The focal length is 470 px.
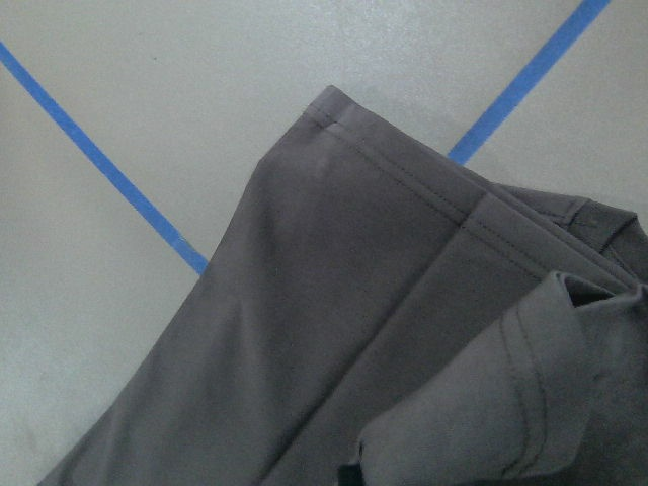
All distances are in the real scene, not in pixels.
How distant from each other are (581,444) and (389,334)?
0.095 meters

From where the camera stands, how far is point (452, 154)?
0.770 ft

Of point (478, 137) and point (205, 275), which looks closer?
point (478, 137)

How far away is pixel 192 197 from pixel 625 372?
0.777ft

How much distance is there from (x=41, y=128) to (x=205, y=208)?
14.6 centimetres

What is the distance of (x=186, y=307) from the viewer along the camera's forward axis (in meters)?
0.278

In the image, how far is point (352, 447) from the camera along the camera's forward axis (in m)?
0.242

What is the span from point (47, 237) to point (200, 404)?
15.9 centimetres

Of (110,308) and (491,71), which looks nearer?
(491,71)

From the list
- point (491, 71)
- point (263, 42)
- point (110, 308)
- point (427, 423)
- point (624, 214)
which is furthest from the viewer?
point (110, 308)

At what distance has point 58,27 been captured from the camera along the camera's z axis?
1.066 ft

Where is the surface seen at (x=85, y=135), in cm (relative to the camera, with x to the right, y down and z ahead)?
(-16.0, -7.1, 31.2)

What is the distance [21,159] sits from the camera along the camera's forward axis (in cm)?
32.8

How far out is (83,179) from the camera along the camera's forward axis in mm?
310

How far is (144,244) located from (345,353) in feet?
0.472

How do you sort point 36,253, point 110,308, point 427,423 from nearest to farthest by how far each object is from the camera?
point 427,423, point 110,308, point 36,253

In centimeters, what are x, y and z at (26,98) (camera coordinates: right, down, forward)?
(-21.1, -10.1, 33.0)

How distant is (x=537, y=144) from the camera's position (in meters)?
0.222

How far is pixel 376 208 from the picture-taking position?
245 millimetres

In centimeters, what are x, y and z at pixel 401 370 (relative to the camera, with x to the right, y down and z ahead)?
(3.8, 6.5, 23.5)

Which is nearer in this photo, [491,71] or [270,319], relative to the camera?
[491,71]

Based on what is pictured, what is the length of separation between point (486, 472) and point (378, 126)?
16.7 centimetres

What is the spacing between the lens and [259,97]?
10.70 inches
